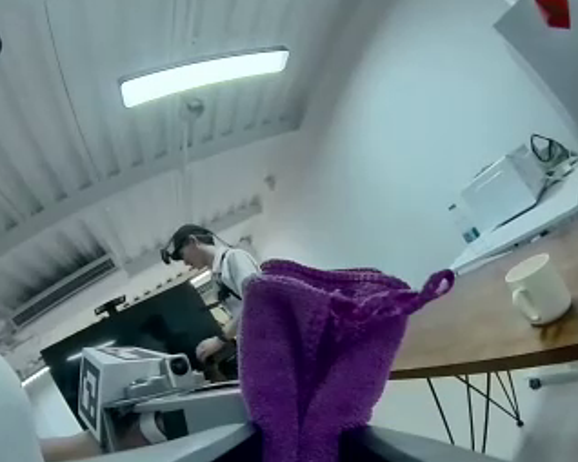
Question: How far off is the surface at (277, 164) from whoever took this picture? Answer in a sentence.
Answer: The camera sees the surface at (277, 164) at a depth of 410.9cm.

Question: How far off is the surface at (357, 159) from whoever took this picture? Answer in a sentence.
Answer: The camera sees the surface at (357, 159) at a depth of 288.4cm.

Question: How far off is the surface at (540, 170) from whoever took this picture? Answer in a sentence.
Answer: The camera sees the surface at (540, 170) at a depth of 115.6cm.

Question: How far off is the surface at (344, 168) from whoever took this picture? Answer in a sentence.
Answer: The camera sees the surface at (344, 168) at a depth of 307.7cm.

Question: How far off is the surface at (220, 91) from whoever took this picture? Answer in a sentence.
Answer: The camera sees the surface at (220, 91) at a depth of 250.1cm.

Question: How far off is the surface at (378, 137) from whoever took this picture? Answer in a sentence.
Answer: The camera sees the surface at (378, 137) at a depth of 257.3cm.

